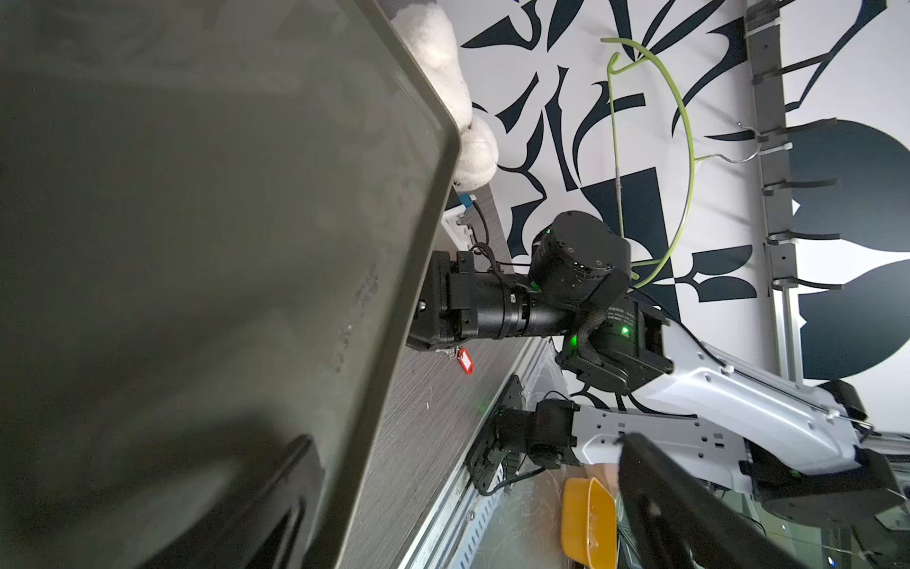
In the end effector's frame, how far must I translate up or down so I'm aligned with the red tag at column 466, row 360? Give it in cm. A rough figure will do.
Shift 26 centimetres down.

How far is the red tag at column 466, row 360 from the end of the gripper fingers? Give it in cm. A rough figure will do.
I estimate 43 centimetres.

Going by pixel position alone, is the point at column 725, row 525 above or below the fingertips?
In the image, the point at column 725, row 525 is below the fingertips.

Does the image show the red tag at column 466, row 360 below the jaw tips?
No.

